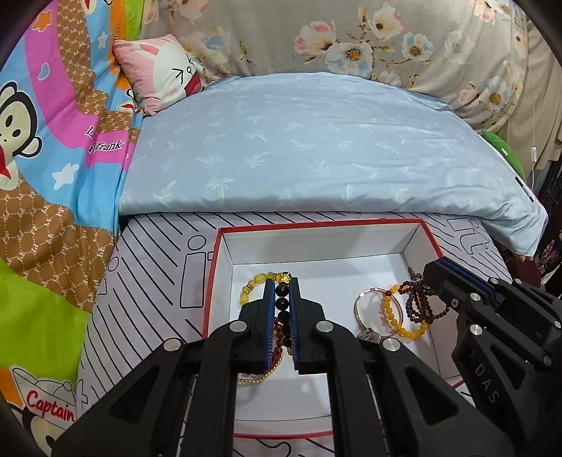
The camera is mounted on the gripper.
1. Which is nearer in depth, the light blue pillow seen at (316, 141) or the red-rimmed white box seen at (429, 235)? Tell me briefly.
The red-rimmed white box, I think.
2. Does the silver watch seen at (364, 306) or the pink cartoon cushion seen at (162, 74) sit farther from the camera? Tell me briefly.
Probably the pink cartoon cushion.
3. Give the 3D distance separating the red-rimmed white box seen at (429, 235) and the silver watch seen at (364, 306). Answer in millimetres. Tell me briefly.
109 millimeters
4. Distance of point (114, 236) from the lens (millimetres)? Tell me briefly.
Roughly 280 millimeters from the viewpoint.
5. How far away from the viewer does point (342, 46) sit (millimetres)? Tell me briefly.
Somewhere near 662 millimeters.
